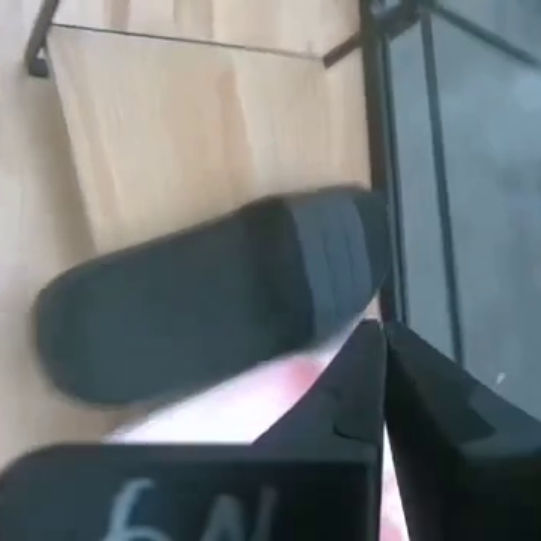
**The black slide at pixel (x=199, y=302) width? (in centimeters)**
Something like 8.4 centimeters.

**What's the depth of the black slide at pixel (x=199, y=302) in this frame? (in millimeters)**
Estimated at 264 millimeters.

